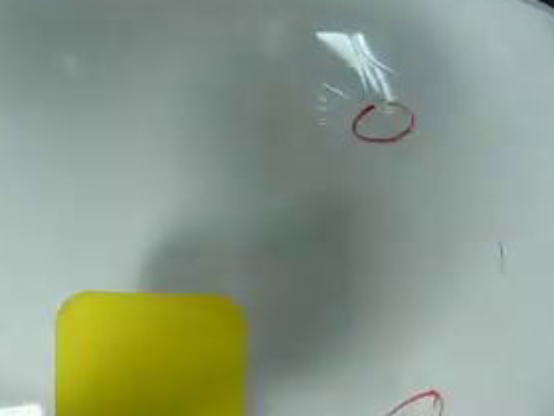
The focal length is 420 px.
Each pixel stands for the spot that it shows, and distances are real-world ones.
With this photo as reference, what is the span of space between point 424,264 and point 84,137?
0.189 meters

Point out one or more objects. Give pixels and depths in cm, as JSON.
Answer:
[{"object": "eraser", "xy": [151, 375], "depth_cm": 8.8}]

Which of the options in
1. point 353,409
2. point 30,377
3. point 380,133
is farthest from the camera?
point 380,133

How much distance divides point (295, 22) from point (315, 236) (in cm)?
13.1

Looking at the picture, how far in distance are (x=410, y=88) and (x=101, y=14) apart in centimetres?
18.9

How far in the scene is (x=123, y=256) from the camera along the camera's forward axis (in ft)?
0.568

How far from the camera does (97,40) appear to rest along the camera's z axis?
0.198 meters

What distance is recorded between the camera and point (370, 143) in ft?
0.758

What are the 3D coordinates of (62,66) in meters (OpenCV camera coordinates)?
(-0.104, -0.078, 0.188)

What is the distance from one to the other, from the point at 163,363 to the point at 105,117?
5.45 inches

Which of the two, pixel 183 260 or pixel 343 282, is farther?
pixel 343 282

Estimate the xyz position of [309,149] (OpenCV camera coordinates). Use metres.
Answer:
(0.018, -0.030, 0.217)

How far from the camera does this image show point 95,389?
0.081 m

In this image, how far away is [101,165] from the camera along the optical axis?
0.181m

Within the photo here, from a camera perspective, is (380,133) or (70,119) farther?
(380,133)

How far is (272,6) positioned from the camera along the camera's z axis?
0.238 meters

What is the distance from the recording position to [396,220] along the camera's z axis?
0.224 meters

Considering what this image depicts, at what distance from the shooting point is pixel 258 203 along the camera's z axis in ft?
0.655
